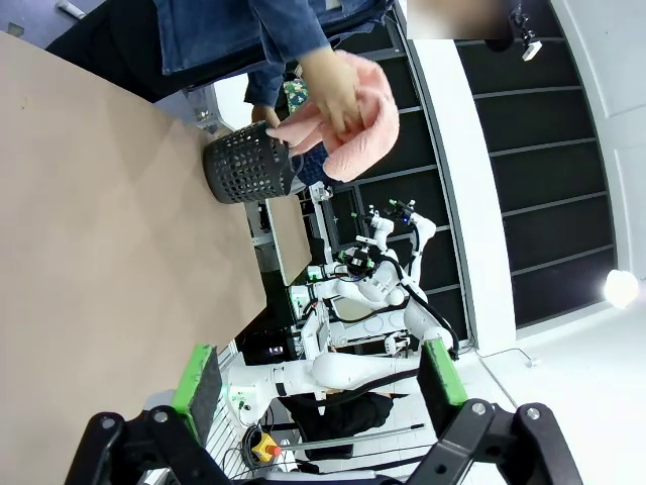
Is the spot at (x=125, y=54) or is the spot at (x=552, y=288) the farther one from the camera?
the spot at (x=552, y=288)
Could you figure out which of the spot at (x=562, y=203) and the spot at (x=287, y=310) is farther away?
the spot at (x=562, y=203)
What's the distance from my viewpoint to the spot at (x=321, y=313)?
2.78 metres
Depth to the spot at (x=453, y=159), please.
3.99 metres
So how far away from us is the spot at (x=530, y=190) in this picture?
3.92 metres
